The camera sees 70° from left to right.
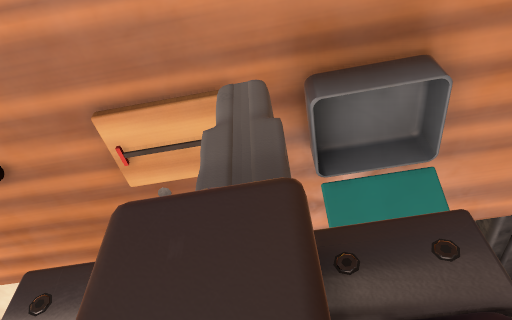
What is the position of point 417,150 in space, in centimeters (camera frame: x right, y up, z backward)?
(15.1, 0.9, -34.3)

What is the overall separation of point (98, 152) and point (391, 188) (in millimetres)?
282

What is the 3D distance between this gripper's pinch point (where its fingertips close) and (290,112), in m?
0.188

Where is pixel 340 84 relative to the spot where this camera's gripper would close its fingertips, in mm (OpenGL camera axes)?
(71, 39, -133)

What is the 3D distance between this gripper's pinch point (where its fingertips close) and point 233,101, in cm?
2.0

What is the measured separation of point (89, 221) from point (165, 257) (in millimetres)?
428

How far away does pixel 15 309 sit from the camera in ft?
0.241

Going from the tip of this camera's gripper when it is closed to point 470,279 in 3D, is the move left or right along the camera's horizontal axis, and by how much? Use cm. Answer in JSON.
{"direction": "right", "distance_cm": 4.0}

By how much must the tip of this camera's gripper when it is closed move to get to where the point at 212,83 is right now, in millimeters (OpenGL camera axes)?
(-34, 45, -160)

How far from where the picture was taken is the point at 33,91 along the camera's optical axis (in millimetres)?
316

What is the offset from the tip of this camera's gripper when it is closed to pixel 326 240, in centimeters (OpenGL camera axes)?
(1.8, -3.7, 8.5)

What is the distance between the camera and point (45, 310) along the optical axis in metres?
0.072

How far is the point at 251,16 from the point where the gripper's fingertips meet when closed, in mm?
152

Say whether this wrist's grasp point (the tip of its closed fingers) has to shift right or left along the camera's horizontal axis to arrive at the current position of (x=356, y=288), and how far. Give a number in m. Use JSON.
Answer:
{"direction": "right", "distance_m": 0.021}

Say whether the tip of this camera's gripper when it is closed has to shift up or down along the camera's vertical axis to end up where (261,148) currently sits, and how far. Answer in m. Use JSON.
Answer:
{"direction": "down", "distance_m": 0.018}

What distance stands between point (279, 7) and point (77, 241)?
369 millimetres

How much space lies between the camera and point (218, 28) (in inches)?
11.23

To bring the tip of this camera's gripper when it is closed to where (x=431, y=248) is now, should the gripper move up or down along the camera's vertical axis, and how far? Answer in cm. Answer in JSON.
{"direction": "down", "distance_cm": 3.7}

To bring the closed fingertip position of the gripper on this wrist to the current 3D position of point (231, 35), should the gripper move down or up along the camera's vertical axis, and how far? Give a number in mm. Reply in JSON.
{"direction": "up", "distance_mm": 77}

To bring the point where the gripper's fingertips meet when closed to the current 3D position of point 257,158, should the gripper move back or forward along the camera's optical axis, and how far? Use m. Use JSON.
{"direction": "back", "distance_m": 0.048}
